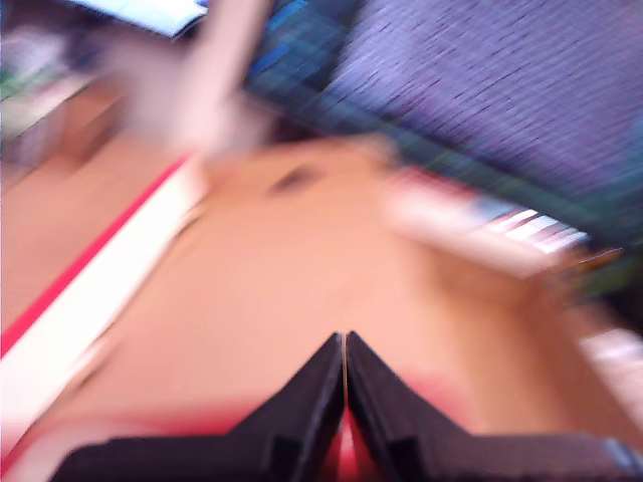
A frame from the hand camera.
I'd like to know the distance between the spot at (308, 419) and the spot at (325, 77). In centimeters, please.
=> 43.3cm
How far back from the lens is the spot at (308, 419) (centimeters)?
=> 8.5cm
Answer this for the image: the spot at (158, 253) closer to the camera than the spot at (438, 165)? Reply YES or NO.
=> YES
